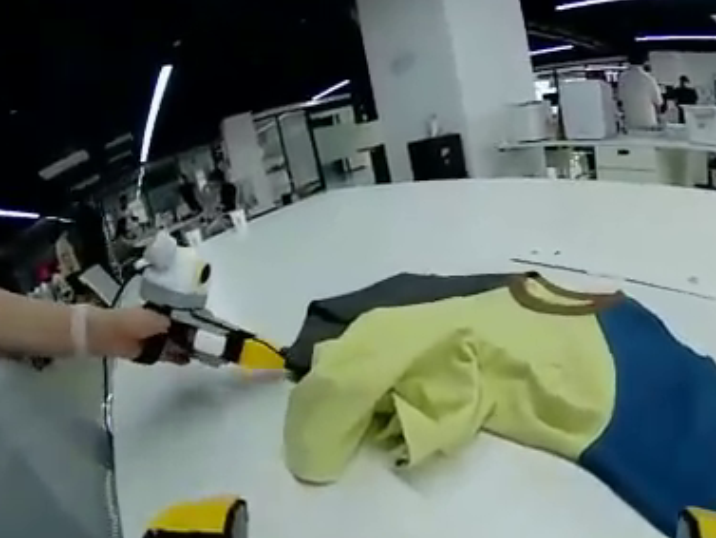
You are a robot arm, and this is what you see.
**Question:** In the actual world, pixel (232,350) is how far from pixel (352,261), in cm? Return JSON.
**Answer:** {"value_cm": 39.4}

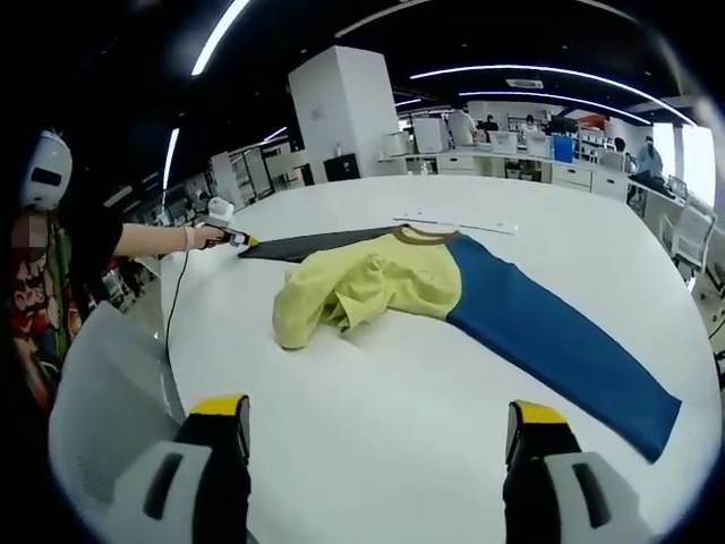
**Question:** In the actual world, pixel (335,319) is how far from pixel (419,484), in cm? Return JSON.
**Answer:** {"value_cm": 22.1}

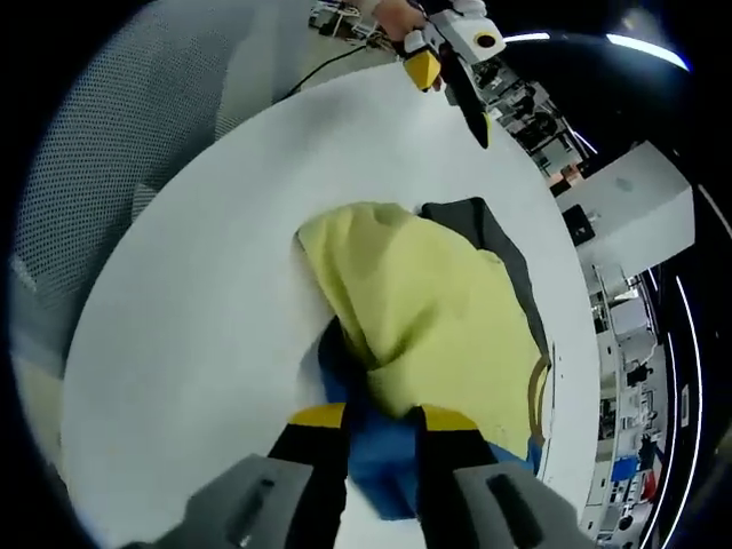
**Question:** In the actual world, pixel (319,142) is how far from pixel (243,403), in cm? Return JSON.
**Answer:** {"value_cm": 25.3}

